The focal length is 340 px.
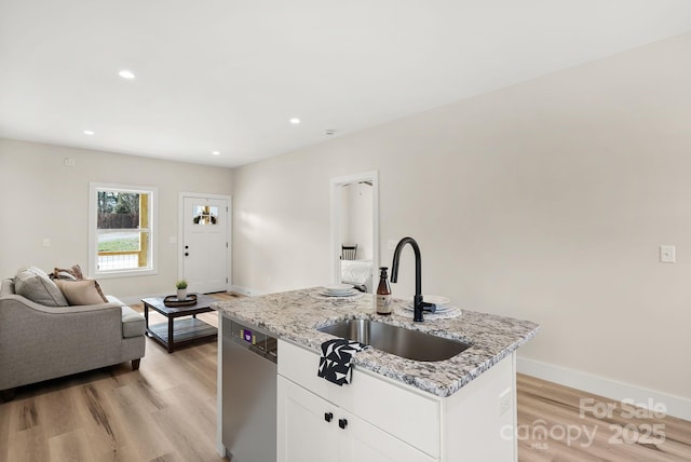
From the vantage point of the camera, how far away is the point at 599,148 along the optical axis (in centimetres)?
266

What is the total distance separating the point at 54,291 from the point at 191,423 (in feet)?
5.72

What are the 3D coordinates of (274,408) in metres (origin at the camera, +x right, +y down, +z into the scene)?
(-0.32, 0.80, 1.53)

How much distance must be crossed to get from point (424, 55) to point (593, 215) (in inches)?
71.7

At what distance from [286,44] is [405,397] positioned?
2.42m

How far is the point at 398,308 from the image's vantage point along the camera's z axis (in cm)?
178

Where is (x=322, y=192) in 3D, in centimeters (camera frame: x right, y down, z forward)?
(-35, -58, 509)

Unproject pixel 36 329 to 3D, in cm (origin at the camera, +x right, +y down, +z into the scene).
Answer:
(-243, 78, 267)

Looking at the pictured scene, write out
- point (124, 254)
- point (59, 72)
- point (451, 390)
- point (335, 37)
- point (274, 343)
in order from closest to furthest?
point (451, 390) < point (274, 343) < point (335, 37) < point (59, 72) < point (124, 254)

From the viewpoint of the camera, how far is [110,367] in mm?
3258

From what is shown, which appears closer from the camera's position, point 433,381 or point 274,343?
point 433,381

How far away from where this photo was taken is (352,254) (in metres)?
6.81

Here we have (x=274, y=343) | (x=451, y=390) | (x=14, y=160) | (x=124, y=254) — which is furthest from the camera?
(x=124, y=254)

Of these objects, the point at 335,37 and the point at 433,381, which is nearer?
the point at 433,381

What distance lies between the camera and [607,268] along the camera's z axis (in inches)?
104

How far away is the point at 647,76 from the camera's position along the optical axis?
2482 millimetres

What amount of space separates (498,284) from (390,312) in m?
1.94

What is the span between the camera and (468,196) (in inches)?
135

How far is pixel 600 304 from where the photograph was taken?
266 cm

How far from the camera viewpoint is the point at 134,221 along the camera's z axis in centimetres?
608

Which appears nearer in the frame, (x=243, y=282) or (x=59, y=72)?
(x=59, y=72)

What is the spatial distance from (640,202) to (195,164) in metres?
6.64

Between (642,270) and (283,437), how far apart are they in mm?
2718
